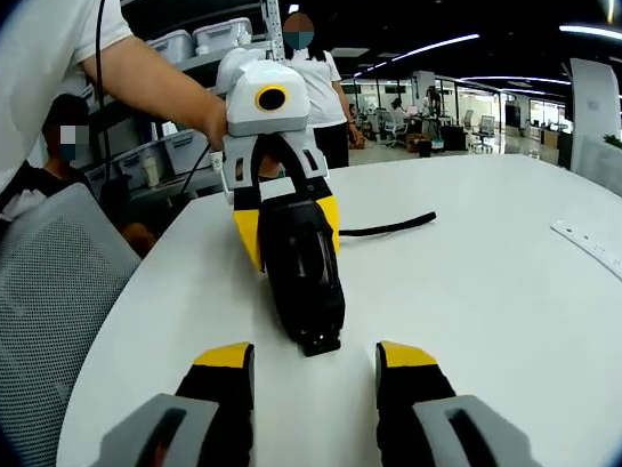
How far back from the tape measure @ [305, 263] is the point at [132, 94] along the optical axis? (in cm) Number only.
Answer:
7.4
In this picture, how far from the camera is the point at [430, 310]? (in cm) Number only.
Answer:
15.8
Between the point at [134, 98] and the point at [358, 71], what's closest to the camera?
Answer:
point at [134, 98]
